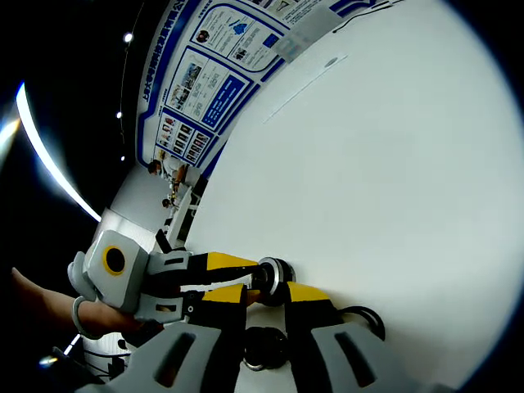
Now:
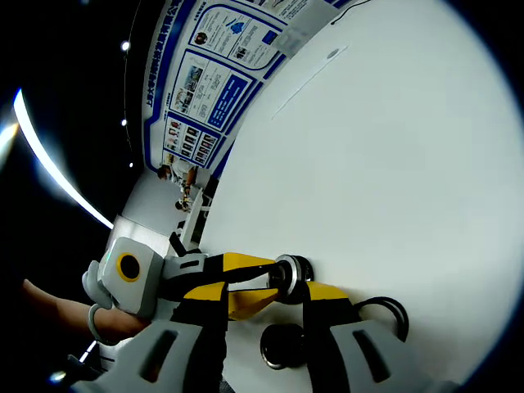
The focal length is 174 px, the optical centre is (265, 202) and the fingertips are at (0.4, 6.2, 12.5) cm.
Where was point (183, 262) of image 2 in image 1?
[168, 259]
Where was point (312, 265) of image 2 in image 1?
[294, 269]
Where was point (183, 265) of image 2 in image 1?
[168, 262]
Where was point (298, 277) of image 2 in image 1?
[280, 279]
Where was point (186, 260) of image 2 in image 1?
[170, 257]
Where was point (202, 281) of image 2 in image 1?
[186, 278]
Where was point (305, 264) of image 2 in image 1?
[288, 267]
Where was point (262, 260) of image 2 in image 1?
[245, 261]
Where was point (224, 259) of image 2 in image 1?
[208, 259]
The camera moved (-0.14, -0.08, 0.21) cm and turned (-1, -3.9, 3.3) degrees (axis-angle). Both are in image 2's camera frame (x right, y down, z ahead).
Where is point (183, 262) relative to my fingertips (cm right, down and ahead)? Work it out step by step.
Match in image 1: (168, 259)
Lens distortion: too large to triangulate
Estimated depth ~ 16.5 cm
Right of the camera ~ -8.8 cm
Down from the camera ~ 6.5 cm
From the fingertips = (right, down, depth) - fingertips = (-8.8, 6.5, 16.5) - (0.4, 6.2, 12.5) = (-9.2, 0.3, 4.0) cm
Between the fingers? no
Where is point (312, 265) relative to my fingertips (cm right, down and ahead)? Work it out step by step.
Match in image 1: (294, 269)
Lens distortion: small
With the camera's turn undone = (294, 269) rotated by (1, 3.9, -3.3) degrees = (310, 264)
Parallax in x = 310 - 312 = -2 px, too small to triangulate
Estimated depth ~ 13.5 cm
Right of the camera ~ 3.9 cm
Down from the camera ~ 5.3 cm
From the fingertips = (right, down, depth) - fingertips = (3.9, 5.3, 13.5) - (0.4, 6.2, 12.5) = (3.5, -0.9, 1.0) cm
Between the fingers? maybe
